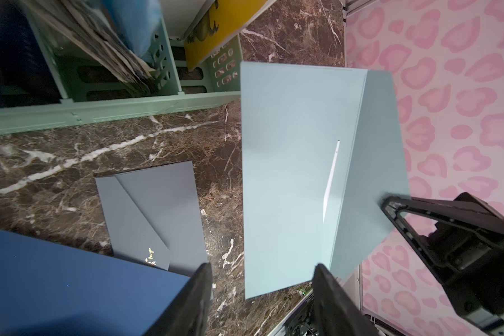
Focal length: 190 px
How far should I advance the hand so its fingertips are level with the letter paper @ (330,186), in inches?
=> Estimated 3.8 in.
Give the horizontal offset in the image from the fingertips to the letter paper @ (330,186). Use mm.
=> It comes to 67 mm right.
